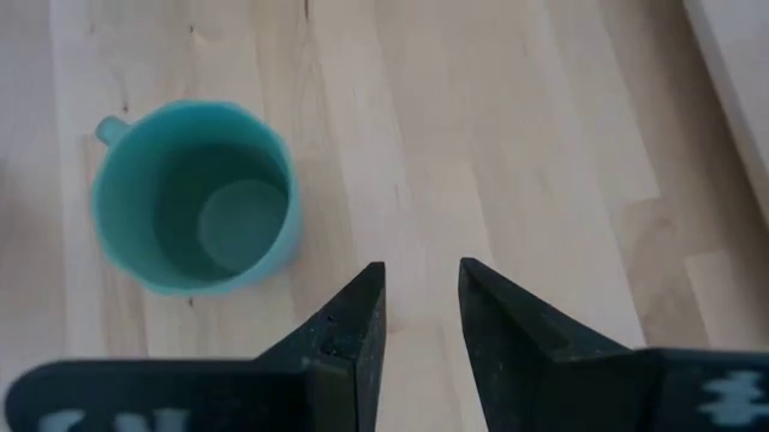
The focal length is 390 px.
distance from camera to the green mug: 242mm
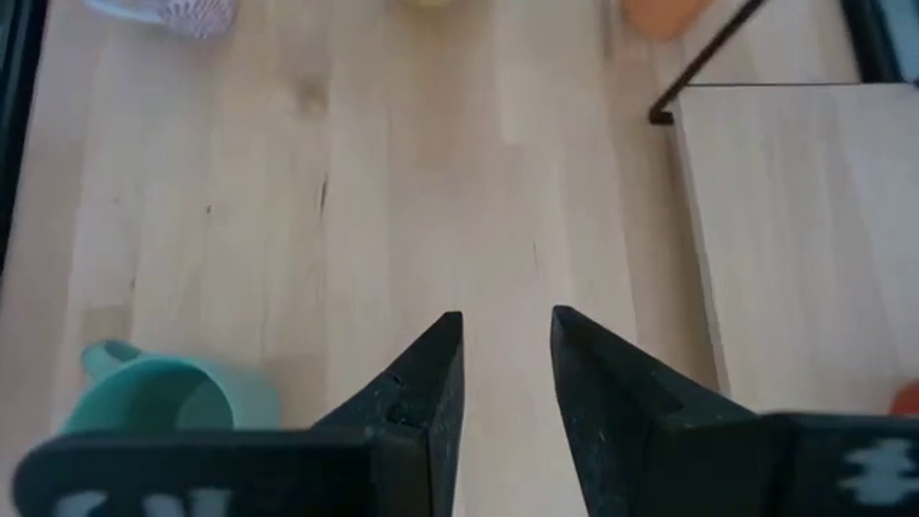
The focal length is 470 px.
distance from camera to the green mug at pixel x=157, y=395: 284mm
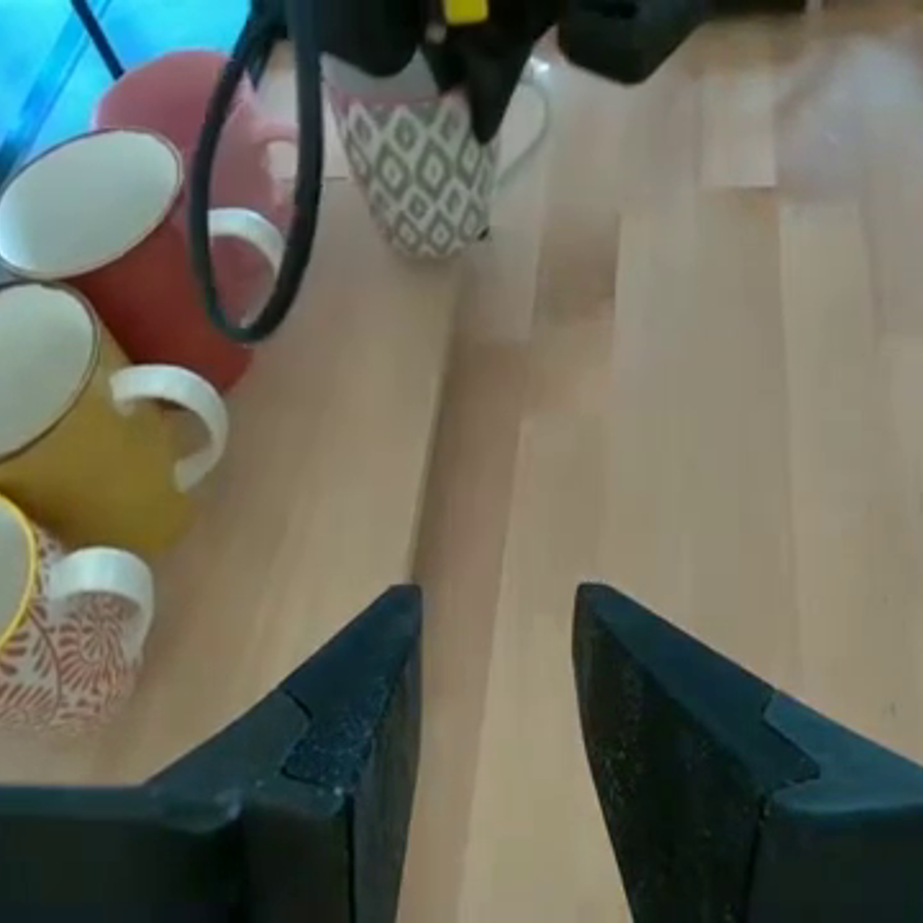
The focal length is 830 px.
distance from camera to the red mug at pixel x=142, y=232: 353mm
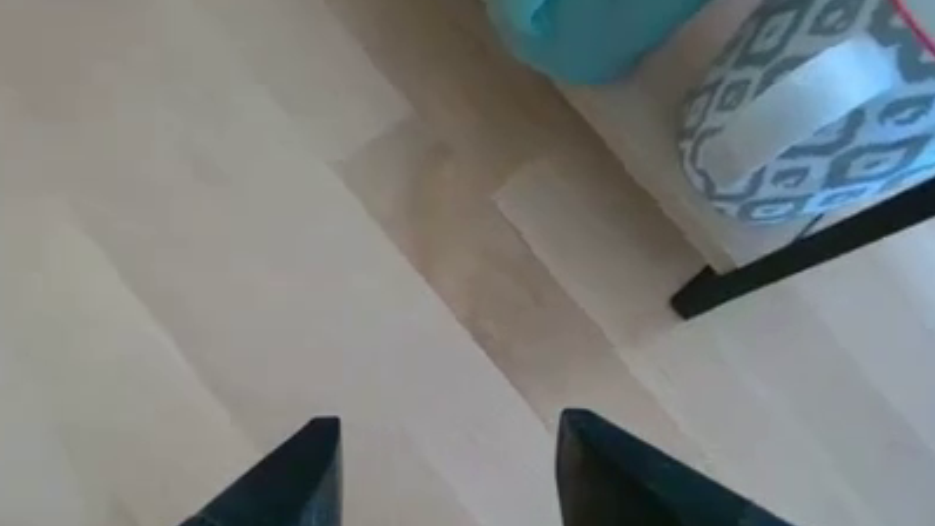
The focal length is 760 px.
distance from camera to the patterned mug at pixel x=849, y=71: 201mm
